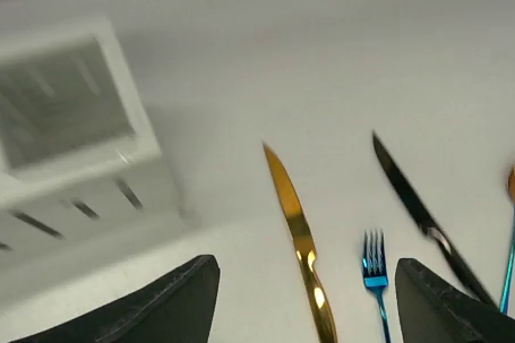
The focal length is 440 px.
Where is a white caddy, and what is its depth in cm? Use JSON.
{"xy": [56, 163], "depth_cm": 25.9}
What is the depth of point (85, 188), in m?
0.28
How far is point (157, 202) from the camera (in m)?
0.36
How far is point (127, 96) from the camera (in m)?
0.28
